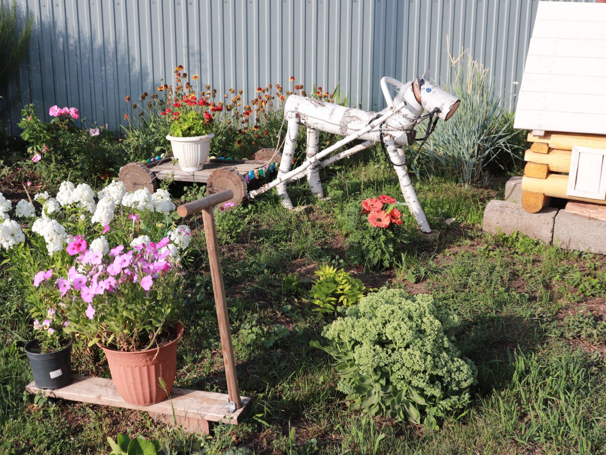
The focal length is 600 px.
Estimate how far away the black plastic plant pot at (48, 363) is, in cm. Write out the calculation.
Endpoints: (36, 340), (36, 387)
Real span ≈ 23.6 cm
Span in pixels = 387 - 340 = 47 px
Distance from the camera = focal length * real span / span in pixels = 600 * 23.6 / 47 = 301.3 cm
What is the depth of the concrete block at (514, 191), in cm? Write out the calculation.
Endpoints: (515, 176), (512, 202)
Real span ≈ 26.0 cm
Span in pixels = sqrt((515 - 512)^2 + (202 - 176)^2) = 26 px
Distance from the camera = focal length * real span / span in pixels = 600 * 26.0 / 26 = 600.0 cm
